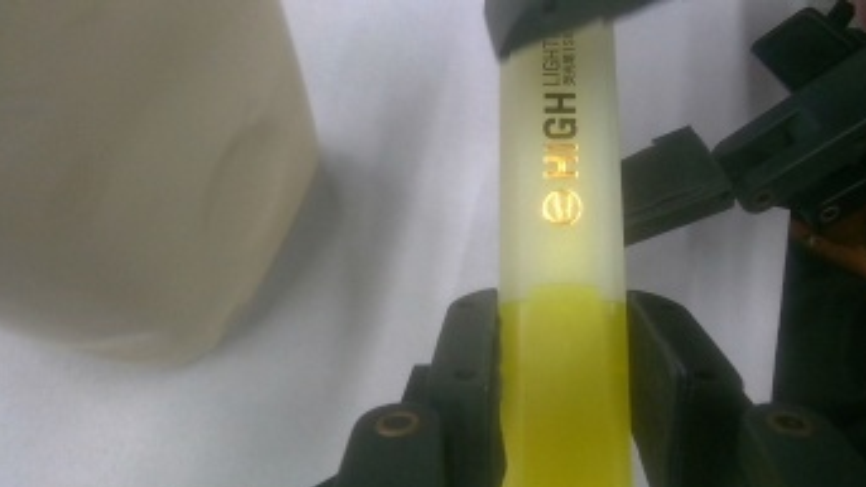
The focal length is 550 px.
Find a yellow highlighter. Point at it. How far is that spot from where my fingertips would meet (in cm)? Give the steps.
Where the fingertips would meet: pixel (557, 339), depth ≈ 11.4 cm
Yellow highlighter: pixel (566, 485), depth ≈ 8.1 cm
Ahead = object depth − fingertip depth = 8.1 − 11.4 = -3.3 cm
Right of the fingertips ≈ -0.1 cm
Down from the fingertips ≈ 2.0 cm
Distance = √(ahead² + right² + down²) = √((-3.3)² + (-0.1)² + 2.0²) = 3.9 cm
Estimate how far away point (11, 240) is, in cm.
7.0
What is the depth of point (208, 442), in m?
0.14
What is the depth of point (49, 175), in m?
0.07
